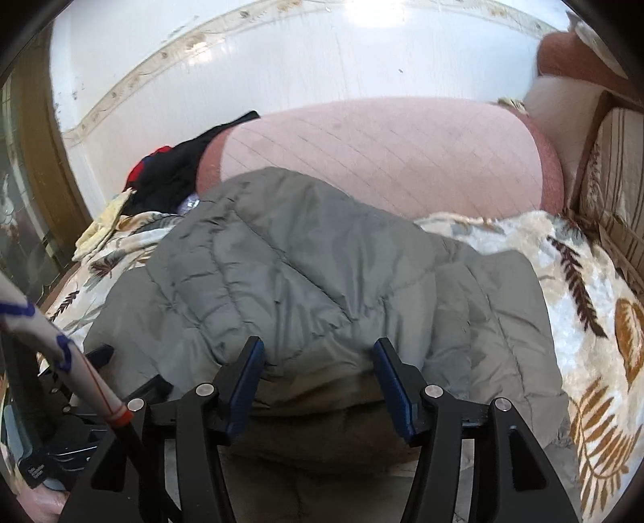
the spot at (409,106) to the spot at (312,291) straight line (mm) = 425
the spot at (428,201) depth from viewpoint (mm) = 375
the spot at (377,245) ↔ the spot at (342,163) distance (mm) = 268
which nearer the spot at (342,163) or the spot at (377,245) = spot at (377,245)
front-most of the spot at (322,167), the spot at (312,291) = spot at (312,291)
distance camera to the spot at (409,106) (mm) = 356
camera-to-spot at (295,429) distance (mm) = 121
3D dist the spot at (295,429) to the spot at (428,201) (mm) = 387
